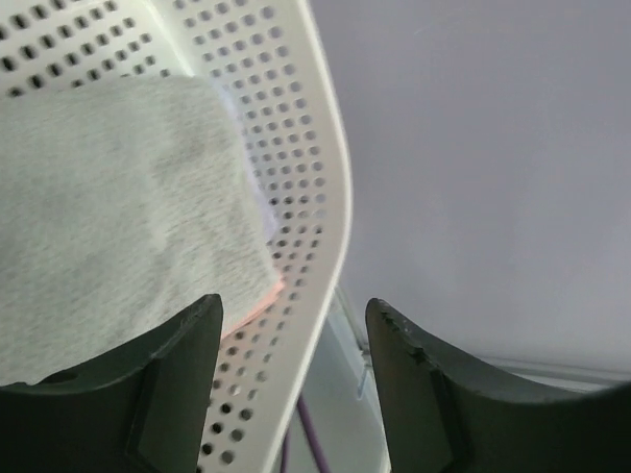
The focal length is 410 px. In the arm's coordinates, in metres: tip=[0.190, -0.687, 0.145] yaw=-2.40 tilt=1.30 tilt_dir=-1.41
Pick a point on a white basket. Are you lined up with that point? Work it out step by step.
White basket: at (24, 46)
Where the gripper would land if lowered straight down: (143, 300)
Error right in the image ≈ -0.035 m
Error up in the image ≈ 0.111 m
Image right, in the arm's axes = (cos(yaw), sin(yaw)) = (cos(-2.40), sin(-2.40)) = (-0.737, -0.675)
Image up, in the arm's axes = (-sin(yaw), cos(yaw)) = (0.675, -0.737)
Move = error right × image right + error up × image up = -0.035 × (-0.737, -0.675) + 0.111 × (0.675, -0.737) = (0.101, -0.058) m
Target = tip + move = (0.190, -0.687) + (0.101, -0.058) = (0.291, -0.745) m
Distance to move = √(0.101² + (-0.058)²) = 0.116 m
Lined up (within 0.02 m)? 0.116 ≥ 0.02, so no
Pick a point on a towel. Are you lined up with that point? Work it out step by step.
Towel: at (111, 207)
Where the gripper would land if lowered straight down: (143, 300)
Error right in the image ≈ -0.015 m
Error up in the image ≈ 0.040 m
Image right, in the arm's axes = (cos(yaw), sin(yaw)) = (cos(-2.40), sin(-2.40)) = (-0.737, -0.675)
Image up, in the arm's axes = (-sin(yaw), cos(yaw)) = (0.675, -0.737)
Move = error right × image right + error up × image up = -0.015 × (-0.737, -0.675) + 0.040 × (0.675, -0.737) = (0.038, -0.019) m
Target = tip + move = (0.190, -0.687) + (0.038, -0.019) = (0.228, -0.706) m
Distance to move = √(0.038² + (-0.019)²) = 0.042 m
Lined up (within 0.02 m)? 0.042 ≥ 0.02, so no
